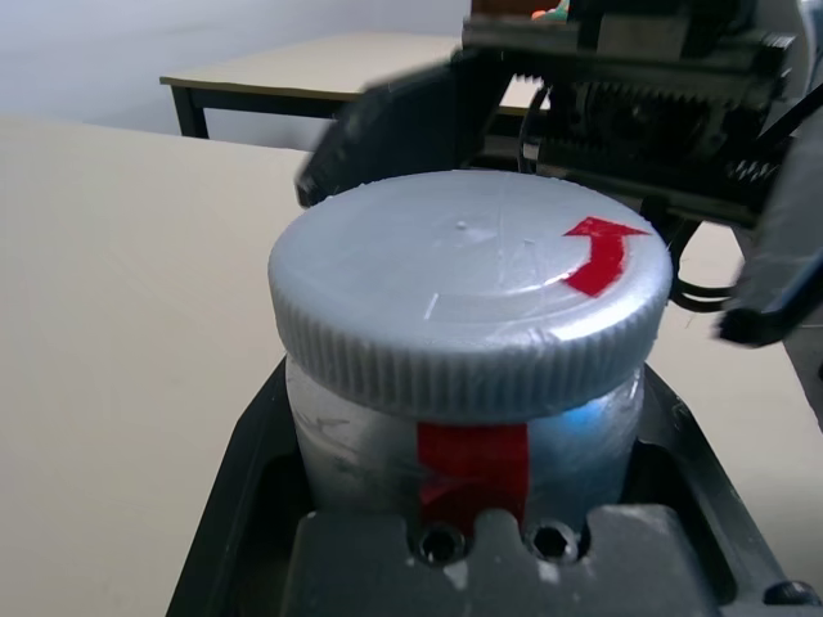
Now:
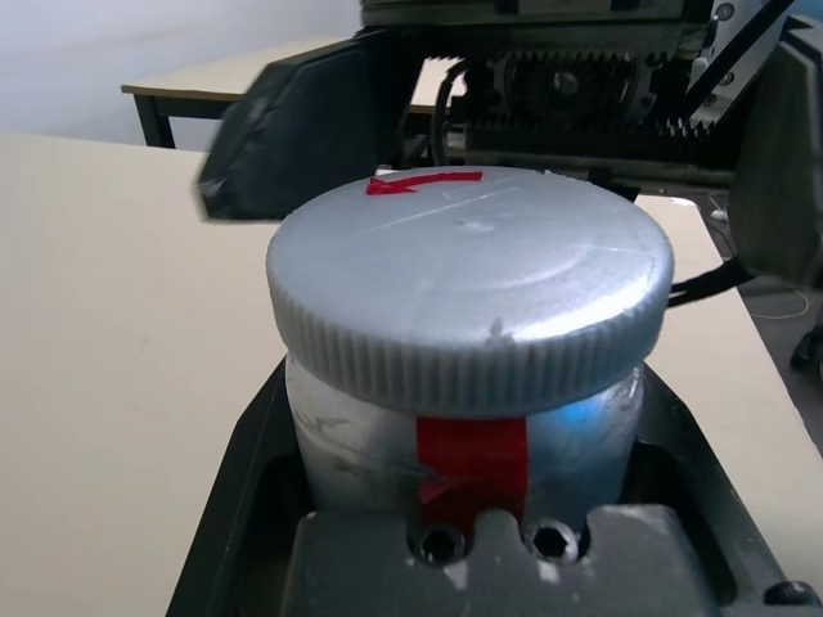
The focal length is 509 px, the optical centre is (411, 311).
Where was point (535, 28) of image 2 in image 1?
moved
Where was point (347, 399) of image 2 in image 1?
moved
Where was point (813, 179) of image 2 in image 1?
moved
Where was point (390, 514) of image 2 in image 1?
on the gripper
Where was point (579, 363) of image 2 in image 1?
on the gripper
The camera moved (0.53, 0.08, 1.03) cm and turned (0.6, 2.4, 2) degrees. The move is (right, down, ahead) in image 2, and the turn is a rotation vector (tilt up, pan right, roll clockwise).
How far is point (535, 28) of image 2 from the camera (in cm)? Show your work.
Same point in image 1: it moved, so can't triangulate
Depth ≈ 13.5 cm
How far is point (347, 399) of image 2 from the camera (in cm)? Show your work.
Same point in image 1: it moved, so can't triangulate
Depth ≈ 7.2 cm
